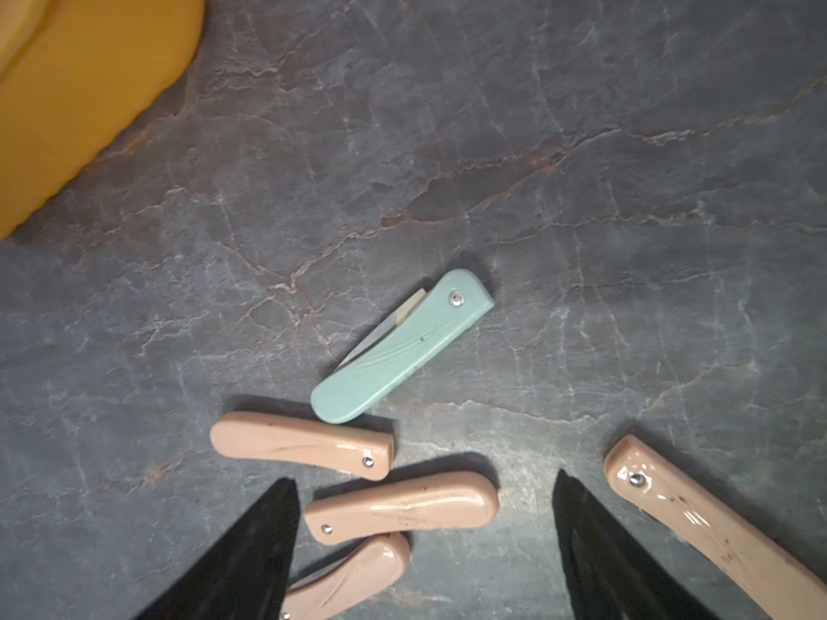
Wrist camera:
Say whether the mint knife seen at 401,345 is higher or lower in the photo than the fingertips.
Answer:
higher
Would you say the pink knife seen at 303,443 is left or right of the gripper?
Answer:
left
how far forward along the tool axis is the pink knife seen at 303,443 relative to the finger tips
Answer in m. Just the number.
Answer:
0.059
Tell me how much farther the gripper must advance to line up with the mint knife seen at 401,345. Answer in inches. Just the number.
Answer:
2.6
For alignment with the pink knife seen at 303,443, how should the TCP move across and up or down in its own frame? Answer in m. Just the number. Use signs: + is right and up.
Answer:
-0.058, -0.044
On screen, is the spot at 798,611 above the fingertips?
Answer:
nope
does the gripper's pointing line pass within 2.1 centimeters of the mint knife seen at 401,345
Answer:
yep
